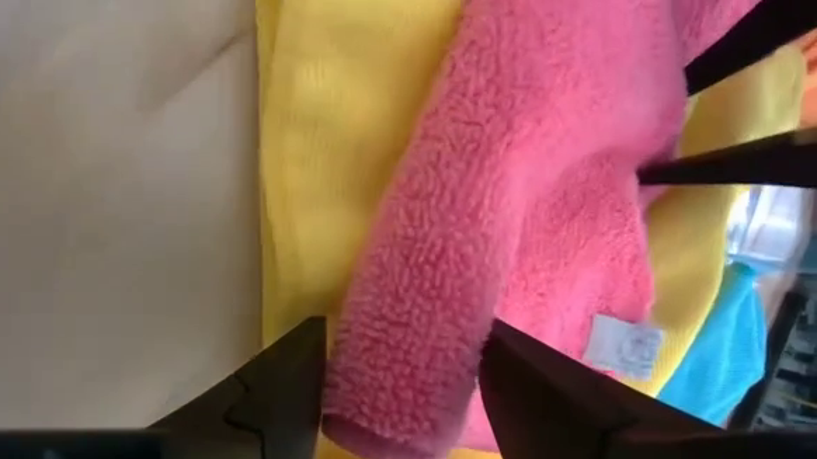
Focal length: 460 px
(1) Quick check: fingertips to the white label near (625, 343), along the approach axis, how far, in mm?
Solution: 48 millimeters
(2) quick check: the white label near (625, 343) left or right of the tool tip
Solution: right
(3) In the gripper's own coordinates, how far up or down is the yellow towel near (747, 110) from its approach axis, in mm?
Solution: up by 47 millimeters
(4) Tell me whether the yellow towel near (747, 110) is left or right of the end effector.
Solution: right
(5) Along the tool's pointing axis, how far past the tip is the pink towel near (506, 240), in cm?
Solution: 0.6 centimeters
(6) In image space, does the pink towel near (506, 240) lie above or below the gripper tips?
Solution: above
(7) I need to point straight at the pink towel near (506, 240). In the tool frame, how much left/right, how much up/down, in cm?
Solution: right by 2.3 centimeters, then up by 2.2 centimeters
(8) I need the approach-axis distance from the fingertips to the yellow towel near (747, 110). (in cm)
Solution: 10.9 centimeters
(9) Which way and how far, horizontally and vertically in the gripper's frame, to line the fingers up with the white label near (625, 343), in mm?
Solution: right by 84 millimeters, then down by 31 millimeters
